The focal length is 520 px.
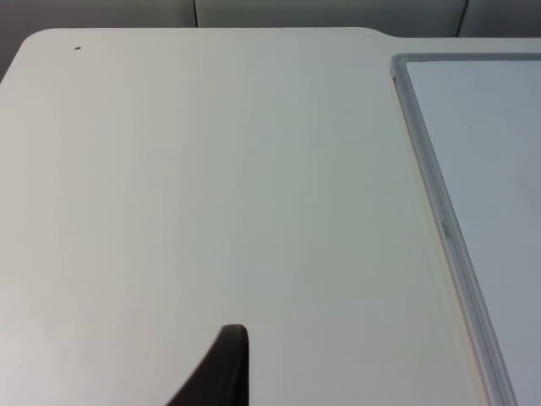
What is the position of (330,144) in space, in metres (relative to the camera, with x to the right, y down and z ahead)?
(0.063, -0.075, 0.569)

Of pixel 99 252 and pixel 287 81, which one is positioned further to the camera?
pixel 287 81

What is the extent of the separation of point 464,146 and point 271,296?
28.0 cm

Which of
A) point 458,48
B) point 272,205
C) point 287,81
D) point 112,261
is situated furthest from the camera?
point 458,48

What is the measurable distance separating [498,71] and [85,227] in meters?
0.524

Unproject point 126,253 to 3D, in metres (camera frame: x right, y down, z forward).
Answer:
(-0.133, 0.037, 0.470)

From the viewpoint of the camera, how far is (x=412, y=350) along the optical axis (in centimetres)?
41.0

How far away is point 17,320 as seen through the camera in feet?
1.390

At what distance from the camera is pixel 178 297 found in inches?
17.31

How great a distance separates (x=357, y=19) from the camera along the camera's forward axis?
0.776 metres

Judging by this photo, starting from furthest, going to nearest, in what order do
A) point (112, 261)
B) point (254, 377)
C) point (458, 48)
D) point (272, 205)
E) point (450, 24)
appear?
point (450, 24), point (458, 48), point (272, 205), point (112, 261), point (254, 377)

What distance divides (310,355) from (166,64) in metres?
0.431

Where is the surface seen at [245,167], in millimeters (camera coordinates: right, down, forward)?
(-29, -47, 544)

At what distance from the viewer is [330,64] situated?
0.671 meters

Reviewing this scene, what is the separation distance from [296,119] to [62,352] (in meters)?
0.345

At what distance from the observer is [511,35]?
79.0 cm

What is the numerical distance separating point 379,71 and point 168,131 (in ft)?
0.914

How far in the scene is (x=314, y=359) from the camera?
1.325 ft

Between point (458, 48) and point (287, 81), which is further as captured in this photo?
point (458, 48)

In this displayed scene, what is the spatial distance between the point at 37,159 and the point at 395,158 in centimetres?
37.7

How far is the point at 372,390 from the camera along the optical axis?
388mm

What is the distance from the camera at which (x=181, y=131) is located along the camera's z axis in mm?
580

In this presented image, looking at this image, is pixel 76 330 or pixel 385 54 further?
pixel 385 54
